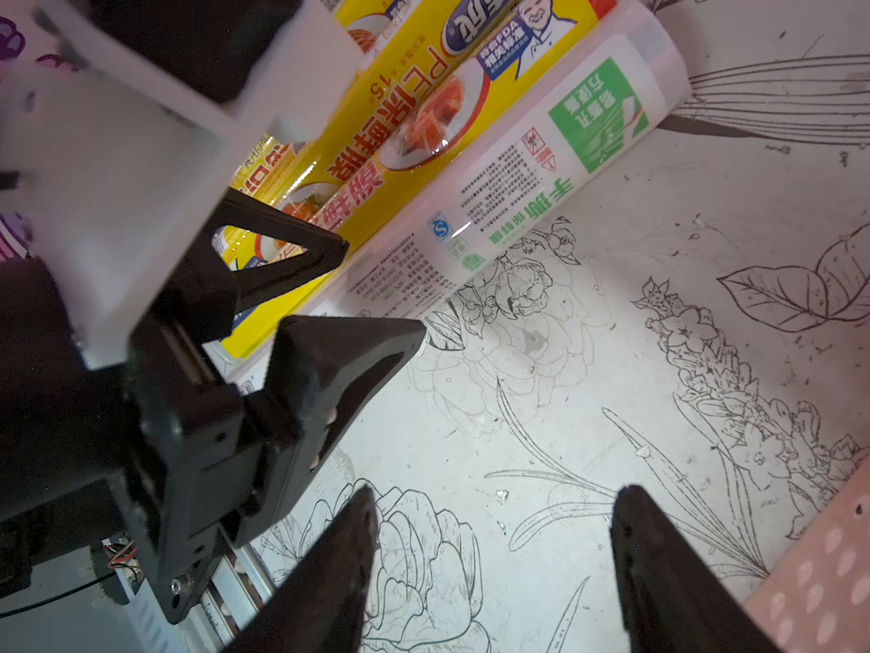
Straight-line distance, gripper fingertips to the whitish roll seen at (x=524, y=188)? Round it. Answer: 0.12 m, roughly.
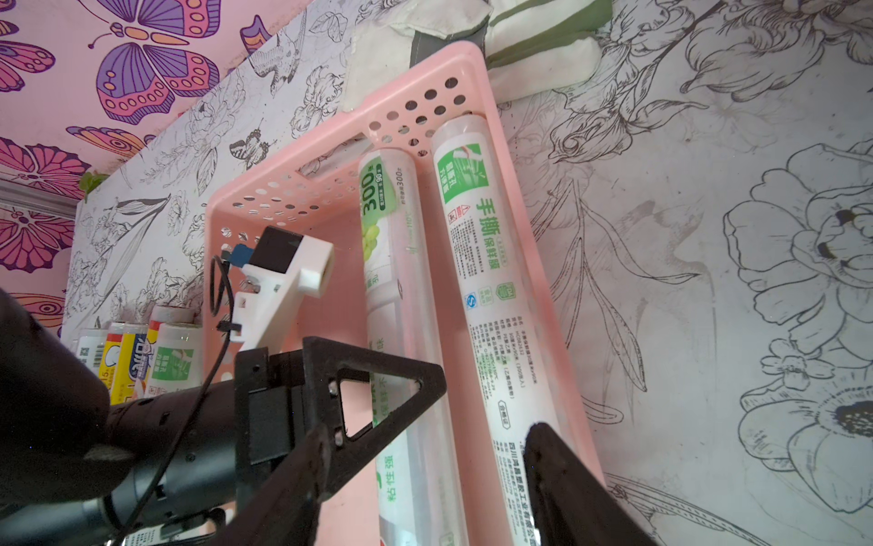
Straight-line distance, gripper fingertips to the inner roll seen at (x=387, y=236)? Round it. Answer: 0.14 m, roughly.
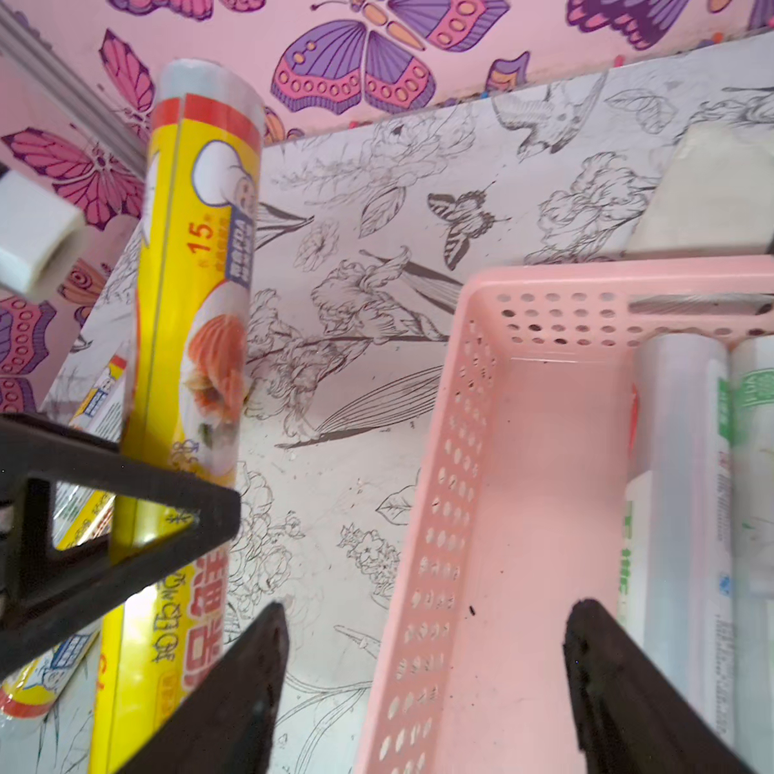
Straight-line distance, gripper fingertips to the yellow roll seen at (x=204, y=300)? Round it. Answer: 0.12 m, roughly.
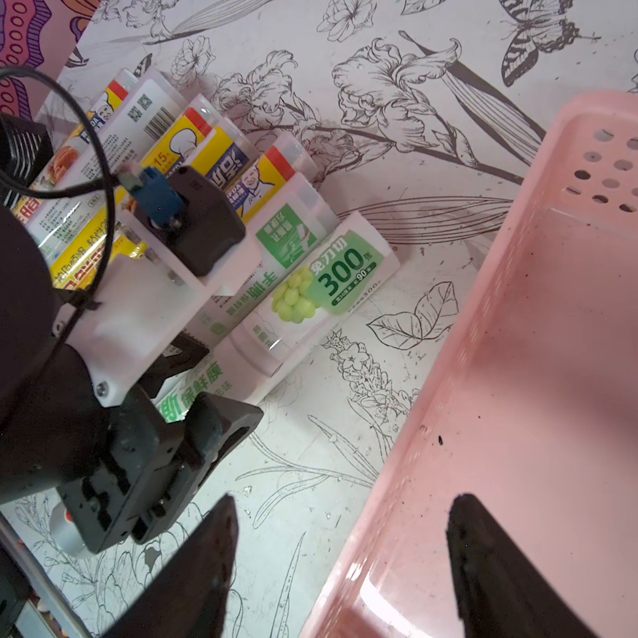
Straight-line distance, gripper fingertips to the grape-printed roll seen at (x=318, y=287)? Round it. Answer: 0.15 m, roughly.
